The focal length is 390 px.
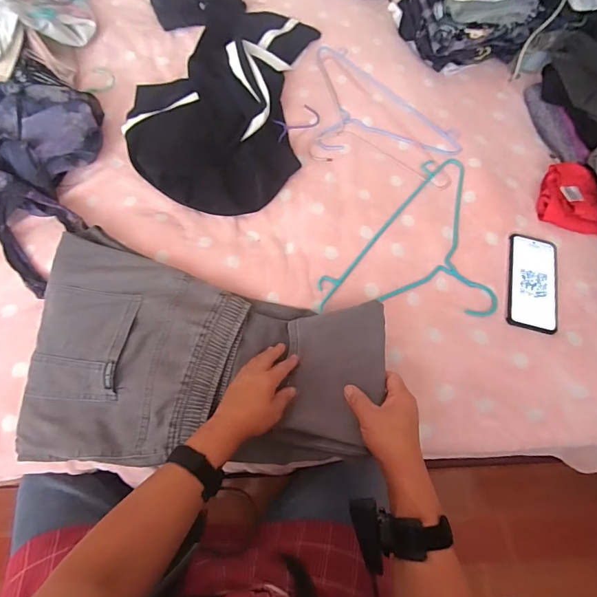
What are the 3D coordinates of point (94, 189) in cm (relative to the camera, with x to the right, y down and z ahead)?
(-36.6, -19.6, 67.8)

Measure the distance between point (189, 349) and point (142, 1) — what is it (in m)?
0.88

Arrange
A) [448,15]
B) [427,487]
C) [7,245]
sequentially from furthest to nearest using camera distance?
[448,15]
[7,245]
[427,487]

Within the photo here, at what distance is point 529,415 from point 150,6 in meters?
1.14

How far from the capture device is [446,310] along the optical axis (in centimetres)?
63.4

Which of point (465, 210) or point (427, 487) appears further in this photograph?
point (465, 210)

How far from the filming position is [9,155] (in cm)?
64.5

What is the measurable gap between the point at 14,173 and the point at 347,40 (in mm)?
742

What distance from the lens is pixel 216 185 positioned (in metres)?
0.68

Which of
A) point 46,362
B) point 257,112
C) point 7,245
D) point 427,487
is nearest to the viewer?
point 427,487

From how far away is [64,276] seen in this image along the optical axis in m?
0.55

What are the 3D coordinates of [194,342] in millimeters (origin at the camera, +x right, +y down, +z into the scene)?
(-151, 64, 554)

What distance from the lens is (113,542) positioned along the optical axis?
1.088 ft

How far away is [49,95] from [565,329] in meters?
0.96

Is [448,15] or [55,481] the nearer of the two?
[55,481]

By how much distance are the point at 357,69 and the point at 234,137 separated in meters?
0.37

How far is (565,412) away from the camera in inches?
25.35

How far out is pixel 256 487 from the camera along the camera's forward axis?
2.208 ft

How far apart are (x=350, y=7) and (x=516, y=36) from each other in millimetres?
372

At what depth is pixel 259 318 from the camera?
1.975ft

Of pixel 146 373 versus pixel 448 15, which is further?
pixel 448 15

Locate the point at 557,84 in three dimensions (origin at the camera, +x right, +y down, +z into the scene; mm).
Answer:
(498, -413, 799)

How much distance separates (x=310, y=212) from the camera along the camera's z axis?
69.1 cm
